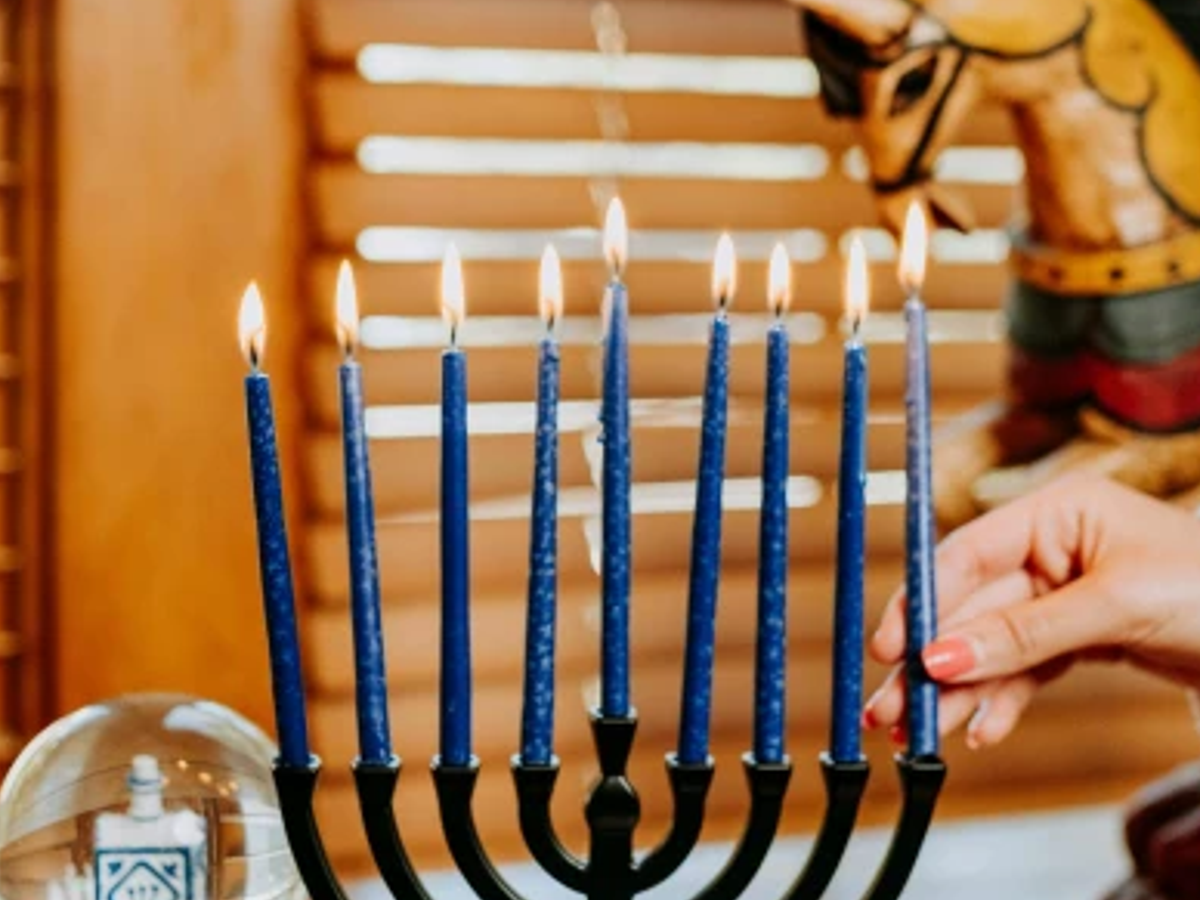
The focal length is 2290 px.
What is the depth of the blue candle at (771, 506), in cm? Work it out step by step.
Edge pixels: (778, 243), (768, 766)
True span: about 20.3 cm
Span in pixels = sqrt((778 - 768)^2 + (766 - 243)^2) = 523 px
Depth = focal length * true span / span in pixels = 2290 * 20.3 / 523 = 88.9 cm
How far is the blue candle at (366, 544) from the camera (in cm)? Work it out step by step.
Edge pixels: (338, 271), (379, 769)
True span: about 19.2 cm
Span in pixels = sqrt((379 - 338)^2 + (769 - 271)^2) = 500 px
Depth = focal length * true span / span in pixels = 2290 * 19.2 / 500 = 87.9 cm
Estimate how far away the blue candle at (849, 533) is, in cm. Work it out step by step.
Edge pixels: (852, 234), (846, 769)
True span: about 21.0 cm
Span in pixels = sqrt((852 - 846)^2 + (769 - 234)^2) = 535 px
Depth = focal length * true span / span in pixels = 2290 * 21.0 / 535 = 89.9 cm
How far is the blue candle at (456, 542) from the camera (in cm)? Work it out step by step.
Edge pixels: (456, 250), (456, 769)
True span: about 19.9 cm
Span in pixels = 769 - 250 = 519 px
Depth = focal length * true span / span in pixels = 2290 * 19.9 / 519 = 87.8 cm
